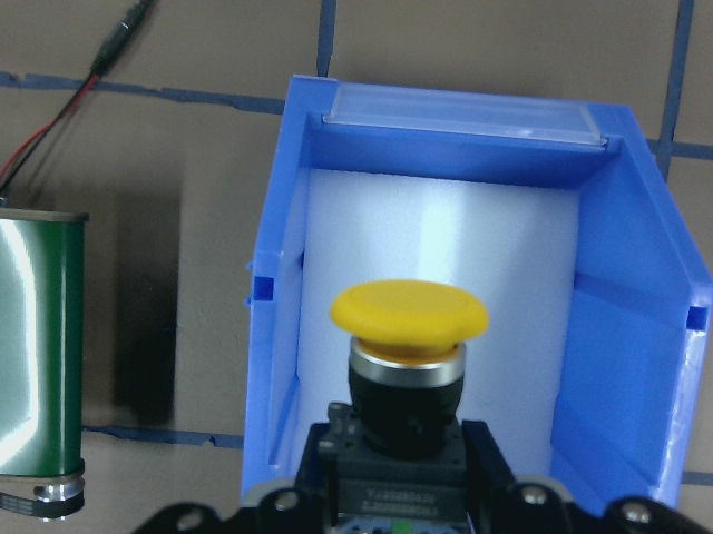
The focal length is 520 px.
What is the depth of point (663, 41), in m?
0.345
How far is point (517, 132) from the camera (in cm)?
28.5
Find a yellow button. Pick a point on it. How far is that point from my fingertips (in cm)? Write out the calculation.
Where the fingertips would meet: at (396, 453), depth ≈ 16.0 cm
Yellow button: at (421, 317), depth ≈ 13.5 cm
Forward = object depth − fingertip depth = 13.5 − 16.0 = -2.5 cm
Right of the fingertips ≈ 0.5 cm
Down from the fingertips ≈ -4.4 cm
Total distance = √(forward² + right² + down²) = √((-2.5)² + 0.5² + (-4.4)²) = 5.1 cm
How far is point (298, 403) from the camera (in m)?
0.328
